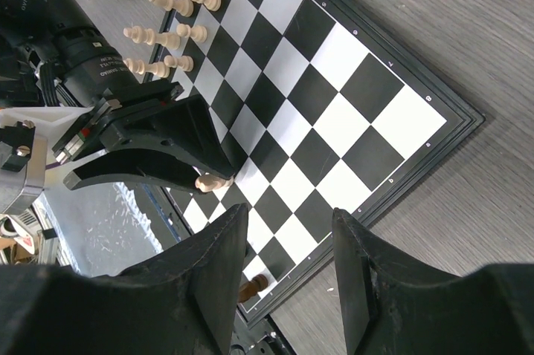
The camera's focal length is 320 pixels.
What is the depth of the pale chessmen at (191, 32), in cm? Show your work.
Real span ~ 2.9 cm
Endpoints: (176, 31), (206, 34)
Span in the image = sqrt((206 - 176)**2 + (34 - 31)**2) = 30 px
Depth = focal length * real span / span in the image = 320 * 2.9 / 30 = 30.9 cm
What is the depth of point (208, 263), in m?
0.084
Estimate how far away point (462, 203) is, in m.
0.221
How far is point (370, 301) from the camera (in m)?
0.071
